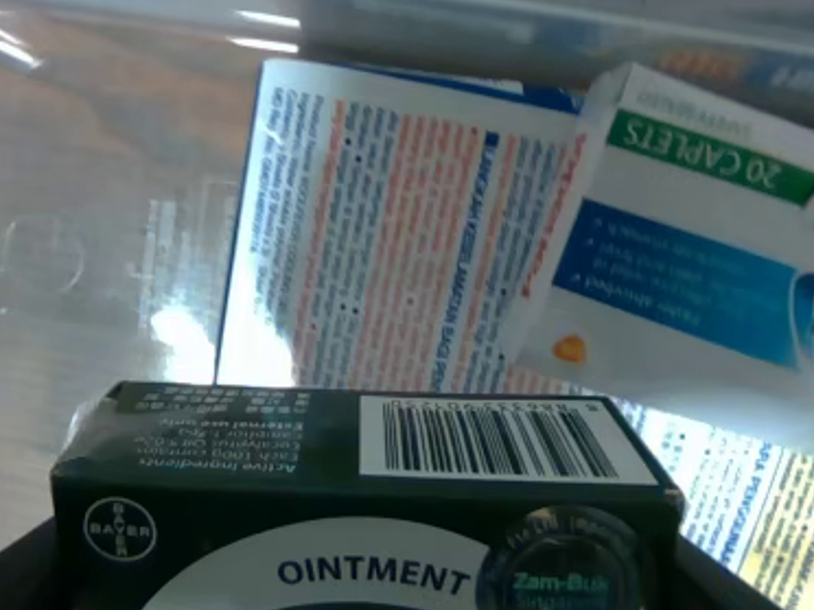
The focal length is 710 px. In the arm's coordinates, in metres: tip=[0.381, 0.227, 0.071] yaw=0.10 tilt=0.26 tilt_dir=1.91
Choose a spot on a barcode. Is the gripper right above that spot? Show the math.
Barcode: at (493, 440)
Spot straight below the gripper: (357, 555)
Error right in the image ≈ 0.015 m
Error up in the image ≈ 0.021 m
Image right, in the arm's axes = (cos(yaw), sin(yaw)) = (cos(0.10), sin(0.10)) = (0.995, 0.100)
Image up, in the arm's axes = (-sin(yaw), cos(yaw)) = (-0.100, 0.995)
Move = error right × image right + error up × image up = 0.015 × (0.995, 0.100) + 0.021 × (-0.100, 0.995) = (0.013, 0.022) m
Goal = tip + move = (0.381, 0.227) + (0.013, 0.022) = (0.394, 0.249) m
Distance to move = √(0.013² + 0.022²) = 0.026 m
Lined up (within 0.02 m)? 0.026 ≥ 0.02, so no
